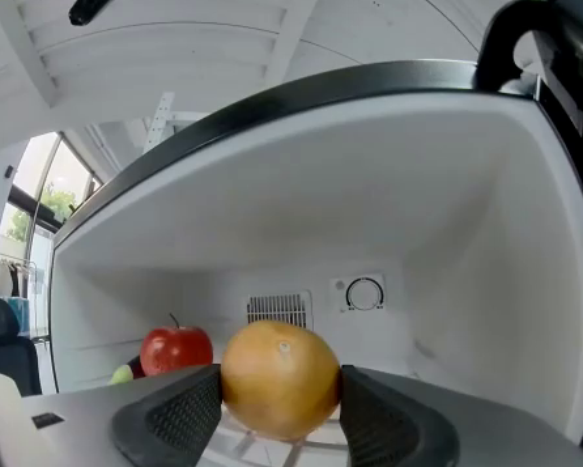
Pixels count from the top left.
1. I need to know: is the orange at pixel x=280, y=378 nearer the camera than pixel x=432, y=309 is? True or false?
True.
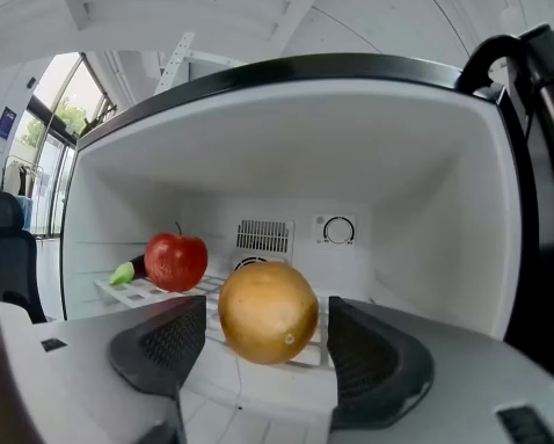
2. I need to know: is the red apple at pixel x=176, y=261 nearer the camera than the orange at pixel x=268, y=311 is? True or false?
False.
